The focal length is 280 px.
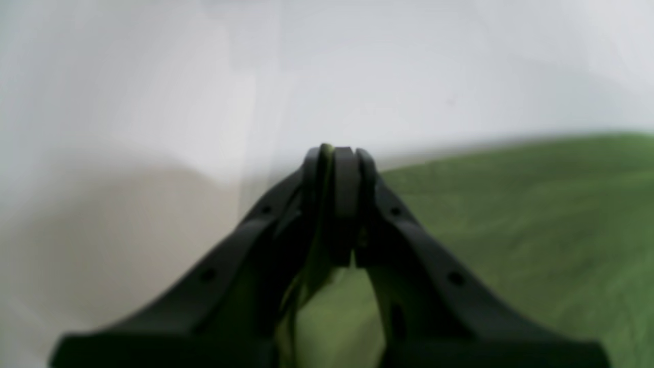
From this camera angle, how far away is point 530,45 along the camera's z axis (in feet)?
0.671

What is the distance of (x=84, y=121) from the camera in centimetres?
16.3

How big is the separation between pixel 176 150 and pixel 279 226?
118 millimetres

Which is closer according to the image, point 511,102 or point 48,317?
point 48,317

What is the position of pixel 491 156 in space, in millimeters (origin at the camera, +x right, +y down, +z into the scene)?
(106, -20, 184)

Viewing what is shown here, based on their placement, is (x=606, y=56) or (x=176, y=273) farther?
(x=606, y=56)

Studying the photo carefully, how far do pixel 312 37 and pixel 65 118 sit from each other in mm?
159

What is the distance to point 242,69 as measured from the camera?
178 mm

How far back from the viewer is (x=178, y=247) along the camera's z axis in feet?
0.518

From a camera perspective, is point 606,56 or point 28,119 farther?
point 606,56

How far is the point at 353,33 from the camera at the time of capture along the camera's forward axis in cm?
18.8

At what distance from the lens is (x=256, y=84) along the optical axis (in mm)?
177

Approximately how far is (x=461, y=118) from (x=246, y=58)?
5.85 inches

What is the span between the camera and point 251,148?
0.171 m

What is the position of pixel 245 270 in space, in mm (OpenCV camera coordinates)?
(-21, 20, 66)

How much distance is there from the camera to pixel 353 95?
182 mm

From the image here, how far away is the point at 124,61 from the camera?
0.559ft

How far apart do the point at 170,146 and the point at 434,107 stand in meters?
0.170

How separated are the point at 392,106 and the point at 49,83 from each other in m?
0.211

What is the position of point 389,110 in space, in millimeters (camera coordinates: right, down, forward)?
(38, -51, 184)

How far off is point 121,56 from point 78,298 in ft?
0.472
